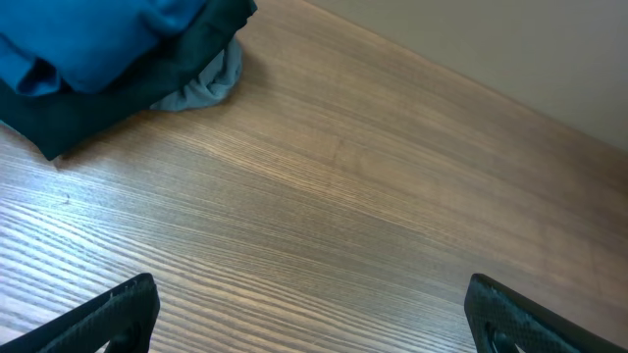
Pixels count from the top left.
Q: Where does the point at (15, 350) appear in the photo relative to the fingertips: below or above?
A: below
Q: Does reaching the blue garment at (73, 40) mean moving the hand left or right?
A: left
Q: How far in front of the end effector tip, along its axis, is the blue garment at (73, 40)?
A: approximately 0.21 metres
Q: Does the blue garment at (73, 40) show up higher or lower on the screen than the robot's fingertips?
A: higher
